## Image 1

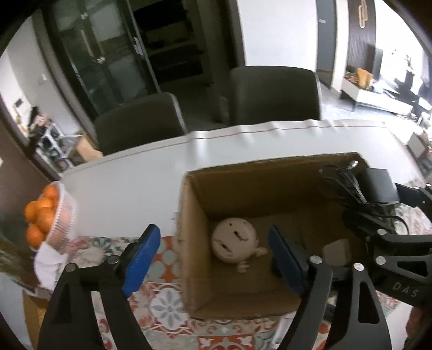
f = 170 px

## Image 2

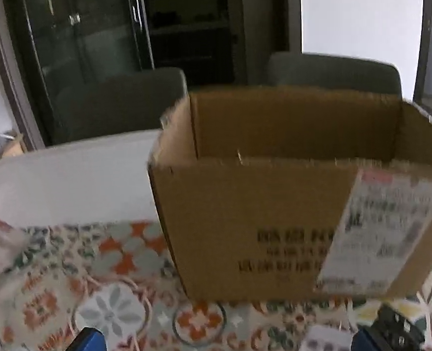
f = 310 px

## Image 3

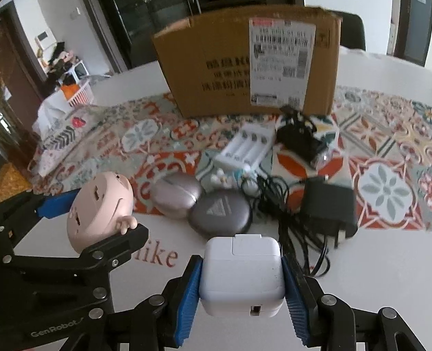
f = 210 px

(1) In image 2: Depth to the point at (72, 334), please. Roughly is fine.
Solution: 25 centimeters
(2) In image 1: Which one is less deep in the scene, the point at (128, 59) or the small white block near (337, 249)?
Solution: the small white block near (337, 249)
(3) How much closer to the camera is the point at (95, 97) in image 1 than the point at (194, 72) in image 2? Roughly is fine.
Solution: 210 centimeters
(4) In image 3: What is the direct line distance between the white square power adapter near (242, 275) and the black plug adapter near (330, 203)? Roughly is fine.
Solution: 11 centimeters
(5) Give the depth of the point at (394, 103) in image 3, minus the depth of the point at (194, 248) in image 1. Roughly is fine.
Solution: 10 centimeters
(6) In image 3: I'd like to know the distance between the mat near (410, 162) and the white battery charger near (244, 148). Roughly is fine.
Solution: 23 centimeters
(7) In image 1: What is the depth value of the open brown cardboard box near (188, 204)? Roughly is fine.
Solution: 17 centimeters
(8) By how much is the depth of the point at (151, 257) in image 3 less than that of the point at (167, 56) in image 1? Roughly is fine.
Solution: 197 centimeters
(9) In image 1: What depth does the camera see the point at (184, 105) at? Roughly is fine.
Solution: 201 centimeters
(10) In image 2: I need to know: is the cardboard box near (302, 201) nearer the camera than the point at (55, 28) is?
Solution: yes
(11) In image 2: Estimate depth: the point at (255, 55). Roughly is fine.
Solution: 153 centimeters
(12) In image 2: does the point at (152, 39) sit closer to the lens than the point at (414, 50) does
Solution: no
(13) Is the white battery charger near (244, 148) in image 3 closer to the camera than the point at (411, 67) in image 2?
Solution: yes
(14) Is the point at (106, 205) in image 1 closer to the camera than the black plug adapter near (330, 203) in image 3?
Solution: no
